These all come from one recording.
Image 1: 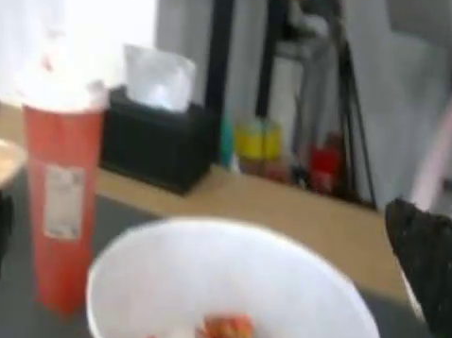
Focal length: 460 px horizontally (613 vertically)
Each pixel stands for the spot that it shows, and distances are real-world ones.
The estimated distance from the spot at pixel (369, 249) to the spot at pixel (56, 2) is 72 cm.
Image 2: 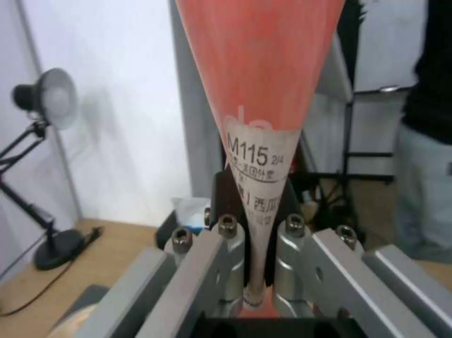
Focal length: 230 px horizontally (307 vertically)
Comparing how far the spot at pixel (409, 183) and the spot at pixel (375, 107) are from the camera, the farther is the spot at pixel (375, 107).
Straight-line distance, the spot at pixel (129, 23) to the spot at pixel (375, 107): 243 cm.
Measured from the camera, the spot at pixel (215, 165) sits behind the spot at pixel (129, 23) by 27 cm.
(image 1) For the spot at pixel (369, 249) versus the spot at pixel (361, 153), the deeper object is the spot at pixel (361, 153).
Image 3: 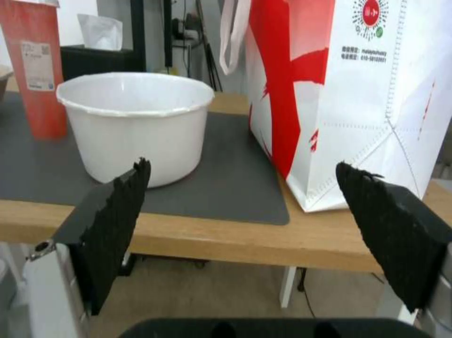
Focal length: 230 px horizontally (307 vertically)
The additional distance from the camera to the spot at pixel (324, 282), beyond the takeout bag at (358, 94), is 97 cm.
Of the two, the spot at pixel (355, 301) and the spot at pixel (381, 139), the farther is the spot at pixel (355, 301).
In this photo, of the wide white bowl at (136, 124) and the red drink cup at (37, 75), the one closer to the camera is the wide white bowl.
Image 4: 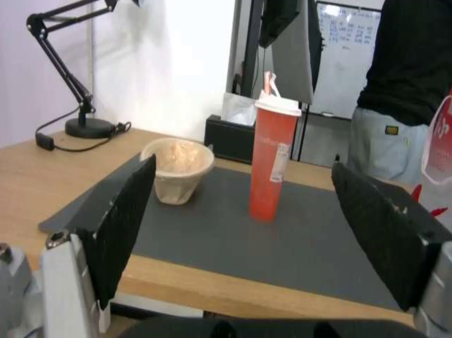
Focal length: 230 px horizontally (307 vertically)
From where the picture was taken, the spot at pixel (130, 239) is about 10 cm away.
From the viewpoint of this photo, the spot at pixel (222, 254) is 36 cm away.
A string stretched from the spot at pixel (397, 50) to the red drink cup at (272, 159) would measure 100 cm.
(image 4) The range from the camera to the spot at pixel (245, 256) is 36 cm.
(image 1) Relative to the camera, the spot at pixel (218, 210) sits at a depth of 74 cm.
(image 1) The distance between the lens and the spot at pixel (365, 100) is 289 cm.
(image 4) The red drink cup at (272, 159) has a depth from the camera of 43 cm.
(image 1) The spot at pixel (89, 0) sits 93 cm from the camera.
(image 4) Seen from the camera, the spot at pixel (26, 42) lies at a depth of 86 cm.
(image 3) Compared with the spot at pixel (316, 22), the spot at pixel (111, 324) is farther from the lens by 73 cm.
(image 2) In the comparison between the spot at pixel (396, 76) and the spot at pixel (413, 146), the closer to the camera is the spot at pixel (413, 146).
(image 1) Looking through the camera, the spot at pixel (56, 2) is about 95 cm away.
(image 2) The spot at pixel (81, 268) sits 71 cm from the camera.
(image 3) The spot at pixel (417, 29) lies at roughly 26 cm from the camera.
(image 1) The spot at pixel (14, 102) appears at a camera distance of 104 cm.
